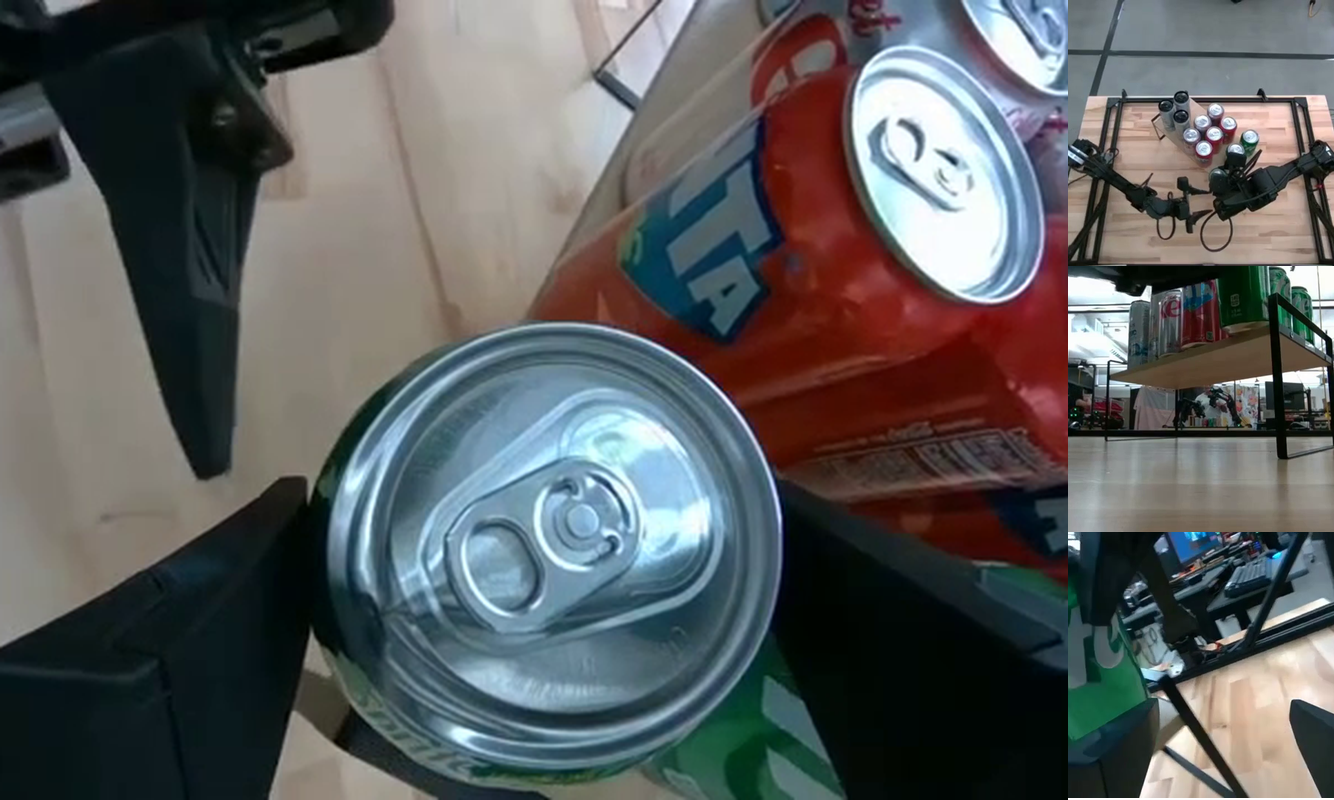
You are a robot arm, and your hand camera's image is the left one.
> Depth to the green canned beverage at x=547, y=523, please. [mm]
89 millimeters
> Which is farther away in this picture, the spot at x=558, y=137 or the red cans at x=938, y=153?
The spot at x=558, y=137
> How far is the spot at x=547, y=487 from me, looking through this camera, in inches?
3.5 inches
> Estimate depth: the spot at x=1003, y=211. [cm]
15.2 centimeters
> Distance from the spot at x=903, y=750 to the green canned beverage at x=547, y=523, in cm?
4.4 centimeters
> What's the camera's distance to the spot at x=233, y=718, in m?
0.074 meters
